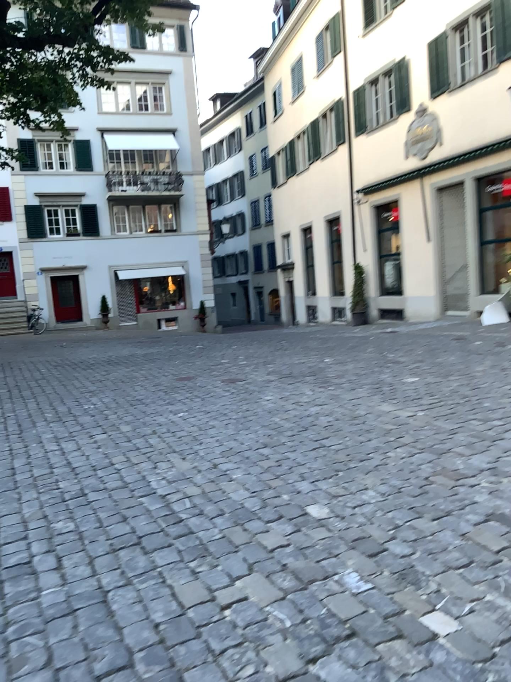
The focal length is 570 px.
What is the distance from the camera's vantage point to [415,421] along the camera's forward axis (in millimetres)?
4664

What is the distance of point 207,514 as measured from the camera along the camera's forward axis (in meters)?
3.09

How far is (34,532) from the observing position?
300 centimetres

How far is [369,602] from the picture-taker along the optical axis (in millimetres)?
2193

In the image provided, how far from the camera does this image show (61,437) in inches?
186

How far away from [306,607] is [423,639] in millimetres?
447

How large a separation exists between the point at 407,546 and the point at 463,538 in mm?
274

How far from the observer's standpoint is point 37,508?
10.8 ft

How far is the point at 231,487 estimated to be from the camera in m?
3.46

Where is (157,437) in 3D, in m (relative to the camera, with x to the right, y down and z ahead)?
(-0.79, 0.84, 4.63)

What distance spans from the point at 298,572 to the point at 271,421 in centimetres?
254

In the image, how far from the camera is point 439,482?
3.34 meters

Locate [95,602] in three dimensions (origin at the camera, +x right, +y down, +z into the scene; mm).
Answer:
(-649, 1098, 2320)

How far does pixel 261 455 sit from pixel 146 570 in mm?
1600

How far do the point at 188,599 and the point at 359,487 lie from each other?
4.53 feet

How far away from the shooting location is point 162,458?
4082mm

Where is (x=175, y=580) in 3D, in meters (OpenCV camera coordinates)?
(-0.34, 1.06, 2.44)
